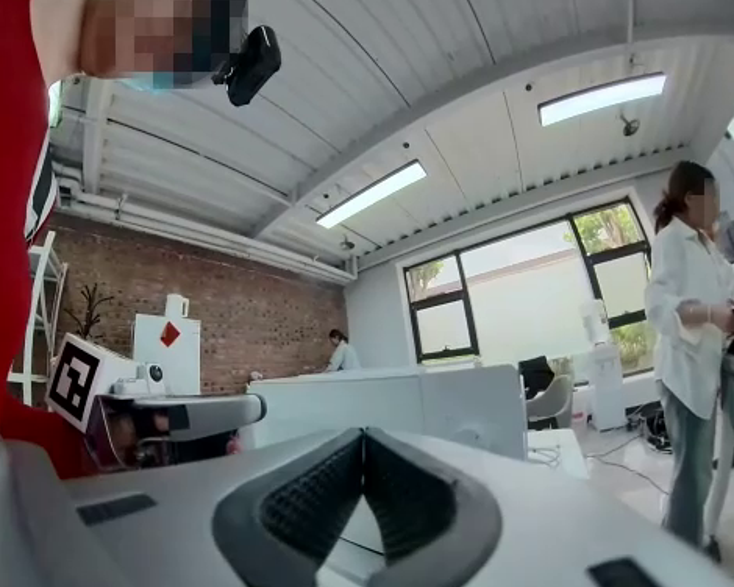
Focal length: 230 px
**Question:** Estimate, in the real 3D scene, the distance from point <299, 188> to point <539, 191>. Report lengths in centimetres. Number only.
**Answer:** 265.2

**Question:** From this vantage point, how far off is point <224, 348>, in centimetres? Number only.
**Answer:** 230.8

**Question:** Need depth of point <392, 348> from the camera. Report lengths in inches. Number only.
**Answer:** 135.2

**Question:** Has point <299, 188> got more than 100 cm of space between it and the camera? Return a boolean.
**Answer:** true

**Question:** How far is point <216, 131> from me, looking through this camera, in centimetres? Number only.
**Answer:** 145.3

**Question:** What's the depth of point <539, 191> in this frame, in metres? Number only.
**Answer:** 2.310

